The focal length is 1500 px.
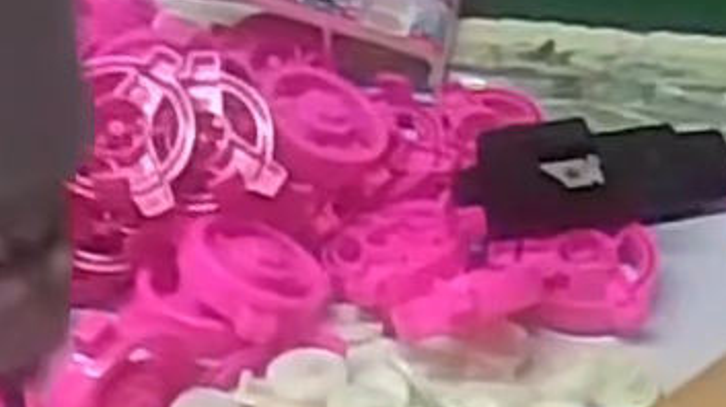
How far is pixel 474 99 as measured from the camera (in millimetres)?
565

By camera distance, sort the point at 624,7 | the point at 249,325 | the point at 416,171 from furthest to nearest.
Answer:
the point at 624,7, the point at 416,171, the point at 249,325

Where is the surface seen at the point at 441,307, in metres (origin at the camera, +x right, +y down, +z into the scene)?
(0.024, 0.032, 0.463)

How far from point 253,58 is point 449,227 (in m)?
0.128

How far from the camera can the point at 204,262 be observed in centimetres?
46.5

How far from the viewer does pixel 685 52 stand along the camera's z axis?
587 mm

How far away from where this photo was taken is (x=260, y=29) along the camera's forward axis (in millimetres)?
575

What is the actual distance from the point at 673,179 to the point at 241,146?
15.3 cm

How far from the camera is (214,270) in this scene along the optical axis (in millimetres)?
463

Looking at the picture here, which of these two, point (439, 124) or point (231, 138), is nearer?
point (231, 138)

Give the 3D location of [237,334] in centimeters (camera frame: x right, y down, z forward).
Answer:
(-3.8, 4.0, 46.1)

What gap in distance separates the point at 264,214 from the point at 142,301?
1.91 inches

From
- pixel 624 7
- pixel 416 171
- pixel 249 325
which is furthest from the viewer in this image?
pixel 624 7

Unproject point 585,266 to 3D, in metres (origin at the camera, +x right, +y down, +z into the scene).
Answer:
(0.073, 0.021, 0.494)

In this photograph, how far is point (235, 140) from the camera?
49.6 centimetres

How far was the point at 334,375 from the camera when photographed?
17.63 inches

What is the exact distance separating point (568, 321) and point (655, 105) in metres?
0.118

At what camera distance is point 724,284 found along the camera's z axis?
51.1 cm

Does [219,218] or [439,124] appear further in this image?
[439,124]

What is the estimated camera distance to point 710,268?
0.516 m

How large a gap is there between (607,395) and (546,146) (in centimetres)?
9.2

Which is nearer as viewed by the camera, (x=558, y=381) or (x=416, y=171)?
(x=558, y=381)

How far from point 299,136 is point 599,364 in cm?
12.5
